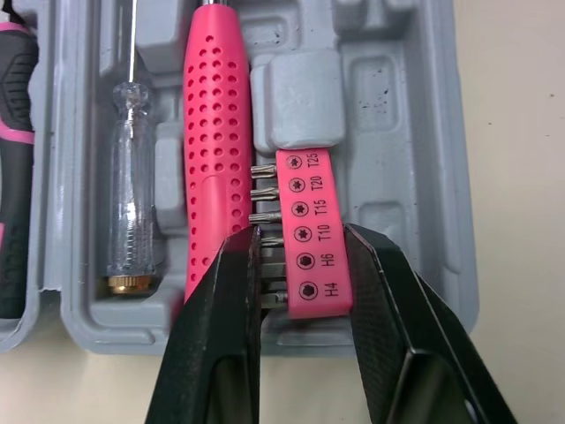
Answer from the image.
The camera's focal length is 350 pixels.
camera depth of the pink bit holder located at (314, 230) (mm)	96
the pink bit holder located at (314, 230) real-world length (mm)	48
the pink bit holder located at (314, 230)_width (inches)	0.6
